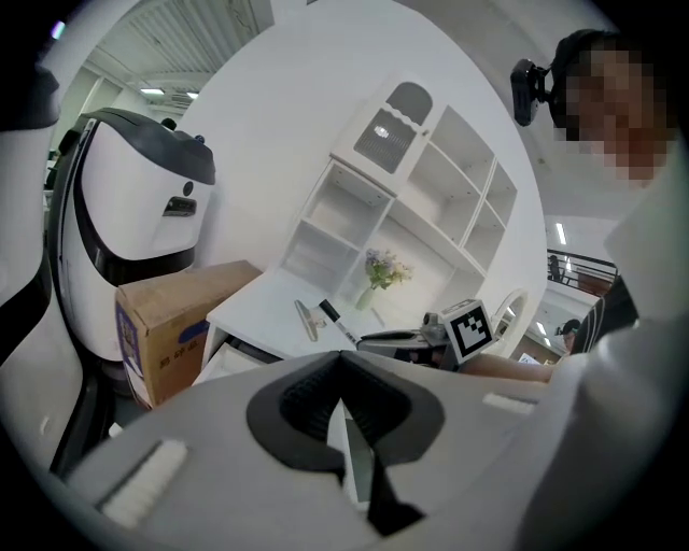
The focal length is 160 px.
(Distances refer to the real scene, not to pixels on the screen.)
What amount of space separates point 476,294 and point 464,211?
46.4 cm

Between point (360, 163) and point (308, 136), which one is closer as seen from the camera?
point (360, 163)

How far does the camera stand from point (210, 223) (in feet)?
2.465

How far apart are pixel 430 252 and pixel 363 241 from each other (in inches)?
20.80

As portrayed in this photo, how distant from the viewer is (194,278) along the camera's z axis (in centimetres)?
41.2

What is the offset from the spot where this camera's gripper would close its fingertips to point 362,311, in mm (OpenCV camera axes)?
(97, 137, 694)

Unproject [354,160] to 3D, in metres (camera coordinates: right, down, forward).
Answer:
(0.049, -0.417, 0.527)

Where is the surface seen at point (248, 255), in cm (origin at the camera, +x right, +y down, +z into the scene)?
(-50.8, -10.1, 81.5)

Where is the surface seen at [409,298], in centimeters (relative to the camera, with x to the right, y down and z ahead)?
(43.8, 15.8, 99.1)

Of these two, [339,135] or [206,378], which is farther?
[339,135]

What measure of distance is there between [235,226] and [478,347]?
40.65 inches

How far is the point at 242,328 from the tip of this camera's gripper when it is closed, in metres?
0.269

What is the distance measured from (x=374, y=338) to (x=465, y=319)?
0.133m

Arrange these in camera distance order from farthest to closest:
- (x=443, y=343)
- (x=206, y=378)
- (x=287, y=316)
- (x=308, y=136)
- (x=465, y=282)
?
(x=465, y=282)
(x=308, y=136)
(x=287, y=316)
(x=206, y=378)
(x=443, y=343)

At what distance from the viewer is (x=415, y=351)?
19.7 cm

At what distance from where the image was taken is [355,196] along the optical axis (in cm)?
78.8

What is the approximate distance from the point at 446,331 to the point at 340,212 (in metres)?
0.757

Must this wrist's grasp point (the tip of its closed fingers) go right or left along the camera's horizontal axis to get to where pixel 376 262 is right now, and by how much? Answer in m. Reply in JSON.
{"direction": "right", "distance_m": 0.145}

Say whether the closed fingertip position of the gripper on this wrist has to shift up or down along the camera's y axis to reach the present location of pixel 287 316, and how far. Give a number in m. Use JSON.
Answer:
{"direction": "down", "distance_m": 0.060}

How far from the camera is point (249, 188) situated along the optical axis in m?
0.740

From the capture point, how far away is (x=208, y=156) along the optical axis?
416 millimetres

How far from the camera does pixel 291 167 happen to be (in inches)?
29.05

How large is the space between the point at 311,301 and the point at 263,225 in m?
0.514

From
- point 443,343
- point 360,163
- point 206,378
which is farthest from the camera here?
point 360,163

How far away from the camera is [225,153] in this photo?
2.206 ft

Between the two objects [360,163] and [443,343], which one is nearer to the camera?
[443,343]

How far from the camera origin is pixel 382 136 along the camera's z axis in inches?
20.27
